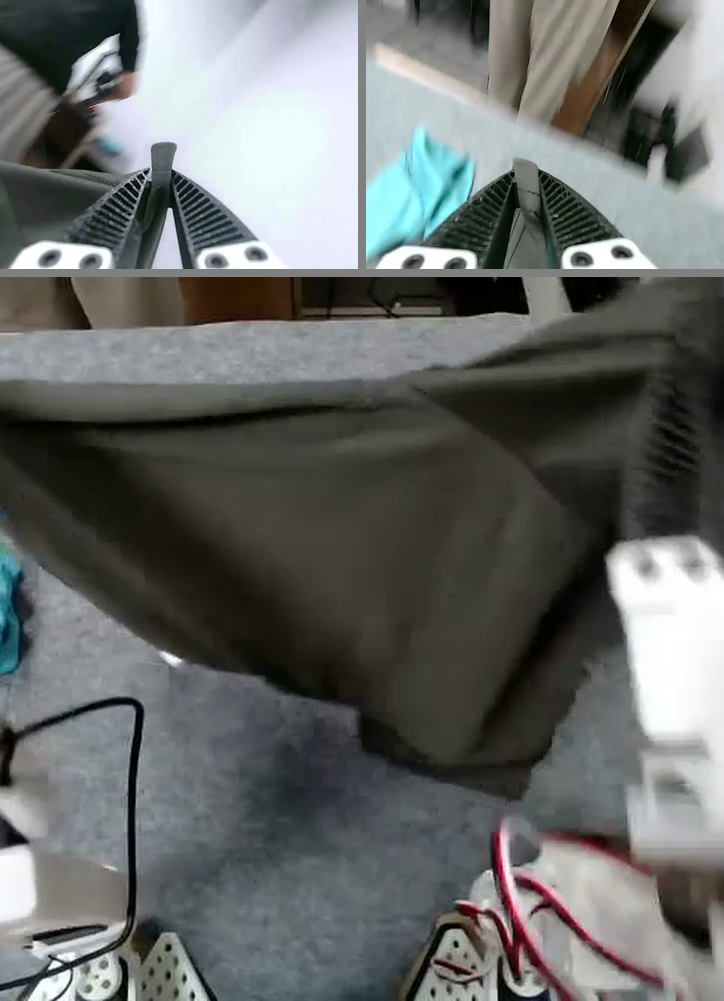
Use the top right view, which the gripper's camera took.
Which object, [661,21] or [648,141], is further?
[648,141]

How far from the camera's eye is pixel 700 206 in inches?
21.63

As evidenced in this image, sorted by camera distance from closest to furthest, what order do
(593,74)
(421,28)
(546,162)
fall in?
(546,162) < (593,74) < (421,28)

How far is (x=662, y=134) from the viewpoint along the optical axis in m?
1.485

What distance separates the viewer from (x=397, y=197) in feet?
1.362

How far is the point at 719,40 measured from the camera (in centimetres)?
113.9

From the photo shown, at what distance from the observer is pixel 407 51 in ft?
5.810

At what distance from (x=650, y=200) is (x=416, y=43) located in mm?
1888

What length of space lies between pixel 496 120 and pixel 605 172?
11.04 inches

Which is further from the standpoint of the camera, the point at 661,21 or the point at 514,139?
the point at 661,21

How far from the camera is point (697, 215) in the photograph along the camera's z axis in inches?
20.88

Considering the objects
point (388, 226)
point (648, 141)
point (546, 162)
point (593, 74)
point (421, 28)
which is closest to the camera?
point (388, 226)

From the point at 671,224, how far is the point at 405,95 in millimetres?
644

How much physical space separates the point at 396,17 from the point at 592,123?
1.727 m

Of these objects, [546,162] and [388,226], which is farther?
[546,162]

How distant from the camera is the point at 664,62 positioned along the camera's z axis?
4.653 ft

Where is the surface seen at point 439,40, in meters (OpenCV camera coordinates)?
(-0.738, -0.677, 1.911)

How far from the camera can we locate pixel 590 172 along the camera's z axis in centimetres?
55.7

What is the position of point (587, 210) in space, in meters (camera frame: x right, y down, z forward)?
(0.019, 0.030, 0.097)

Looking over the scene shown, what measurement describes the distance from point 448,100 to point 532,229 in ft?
1.846

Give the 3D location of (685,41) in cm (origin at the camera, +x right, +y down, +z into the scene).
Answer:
(74.9, -45.7, 130.4)

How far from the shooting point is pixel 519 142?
57.6cm

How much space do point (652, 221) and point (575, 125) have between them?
2.665 feet
